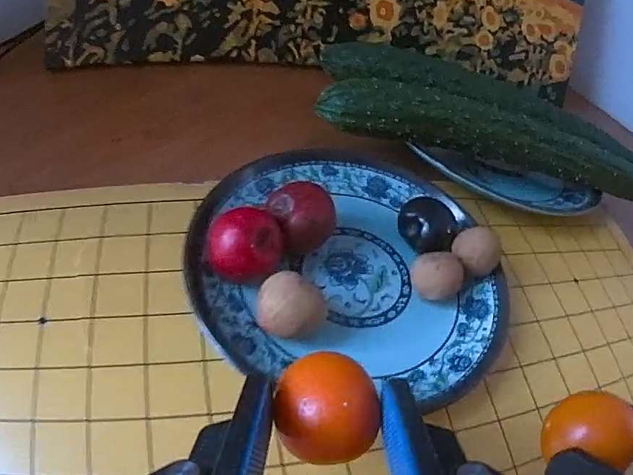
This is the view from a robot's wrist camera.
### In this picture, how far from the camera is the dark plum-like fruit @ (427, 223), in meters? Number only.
0.200

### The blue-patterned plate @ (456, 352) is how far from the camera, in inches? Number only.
7.2

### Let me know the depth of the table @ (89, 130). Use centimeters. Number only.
24.5

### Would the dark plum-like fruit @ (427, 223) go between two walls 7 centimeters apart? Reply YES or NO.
YES

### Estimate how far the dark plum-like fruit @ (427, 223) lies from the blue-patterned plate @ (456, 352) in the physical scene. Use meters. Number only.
0.061

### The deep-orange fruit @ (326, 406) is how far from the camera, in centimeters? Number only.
11.0

